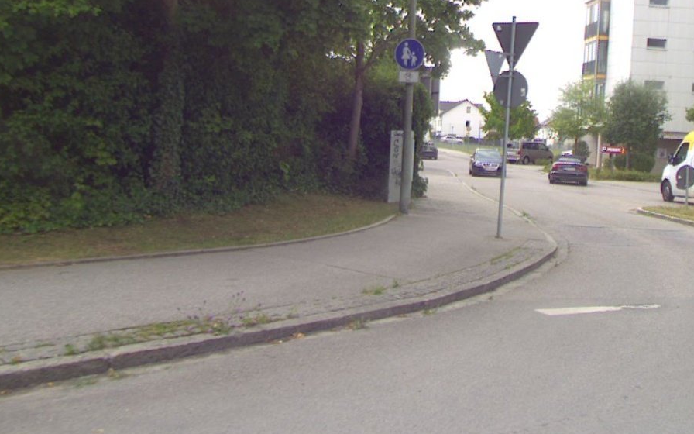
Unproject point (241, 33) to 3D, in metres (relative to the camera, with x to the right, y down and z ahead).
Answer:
(-1.35, -2.27, 9.85)

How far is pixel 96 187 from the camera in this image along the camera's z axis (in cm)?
1024

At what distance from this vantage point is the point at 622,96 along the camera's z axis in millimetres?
42684

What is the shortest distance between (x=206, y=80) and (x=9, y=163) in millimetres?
3251

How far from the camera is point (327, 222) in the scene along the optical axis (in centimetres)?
1246

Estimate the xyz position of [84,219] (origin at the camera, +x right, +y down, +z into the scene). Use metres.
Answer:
(-3.19, 0.02, 9.62)

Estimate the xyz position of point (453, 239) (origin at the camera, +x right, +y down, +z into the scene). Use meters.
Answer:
(1.57, 0.30, 11.22)

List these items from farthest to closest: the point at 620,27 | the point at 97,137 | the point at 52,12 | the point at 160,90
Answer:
the point at 620,27 → the point at 160,90 → the point at 97,137 → the point at 52,12

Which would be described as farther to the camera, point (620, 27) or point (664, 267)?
point (620, 27)

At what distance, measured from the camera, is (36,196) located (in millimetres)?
9465

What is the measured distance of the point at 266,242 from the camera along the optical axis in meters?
9.62

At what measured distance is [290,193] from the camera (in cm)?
1488

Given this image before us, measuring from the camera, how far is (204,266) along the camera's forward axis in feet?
25.6

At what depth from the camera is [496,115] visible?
2635 inches

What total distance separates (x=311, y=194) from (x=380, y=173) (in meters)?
4.23

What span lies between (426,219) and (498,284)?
5.36m

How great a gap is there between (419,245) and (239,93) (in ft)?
13.8

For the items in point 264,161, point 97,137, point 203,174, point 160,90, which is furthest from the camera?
point 264,161

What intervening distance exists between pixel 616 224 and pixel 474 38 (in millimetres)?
4858

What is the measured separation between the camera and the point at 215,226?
1066cm

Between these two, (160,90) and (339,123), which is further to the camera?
(339,123)

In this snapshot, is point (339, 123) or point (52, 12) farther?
point (339, 123)

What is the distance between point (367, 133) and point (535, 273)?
10.4 metres
